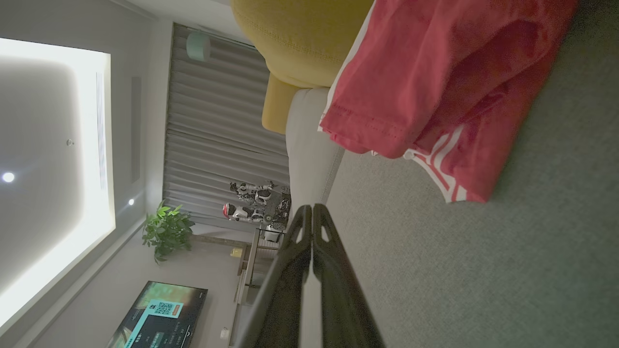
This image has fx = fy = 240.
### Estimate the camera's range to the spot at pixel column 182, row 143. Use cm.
Looks like 373.4 cm.

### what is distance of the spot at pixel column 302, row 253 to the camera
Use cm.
7.6 cm, roughly.

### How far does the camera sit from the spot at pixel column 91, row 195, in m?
The depth is 2.881 m.

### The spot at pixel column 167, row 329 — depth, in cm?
I'd say 242.4 cm.

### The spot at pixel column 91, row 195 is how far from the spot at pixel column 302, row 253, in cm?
Roughly 389.8 cm in a straight line.

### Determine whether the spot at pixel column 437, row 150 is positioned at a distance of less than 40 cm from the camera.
Yes.

